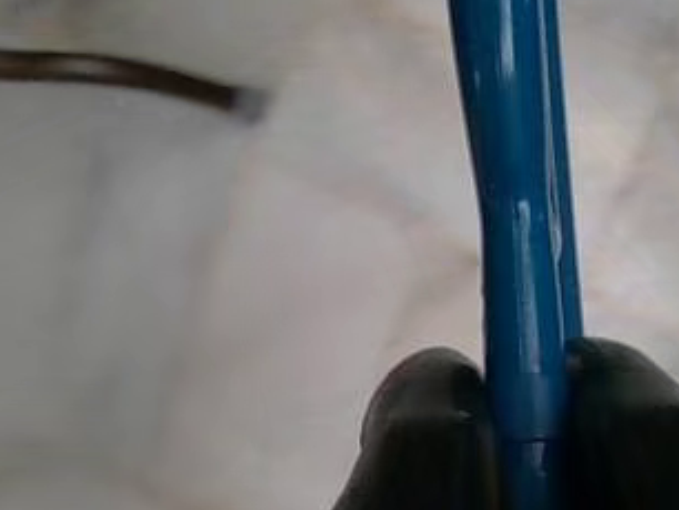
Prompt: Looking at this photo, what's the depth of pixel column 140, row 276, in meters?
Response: 0.681 meters.

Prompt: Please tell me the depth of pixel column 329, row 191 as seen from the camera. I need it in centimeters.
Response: 68.3 centimeters.

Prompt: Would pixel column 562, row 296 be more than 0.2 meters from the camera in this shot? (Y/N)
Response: N.

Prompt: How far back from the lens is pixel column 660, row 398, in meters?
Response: 0.073 meters.

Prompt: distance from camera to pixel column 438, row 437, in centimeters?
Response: 6.7 centimeters.

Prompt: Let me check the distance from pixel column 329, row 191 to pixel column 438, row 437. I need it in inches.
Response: 24.3 inches.

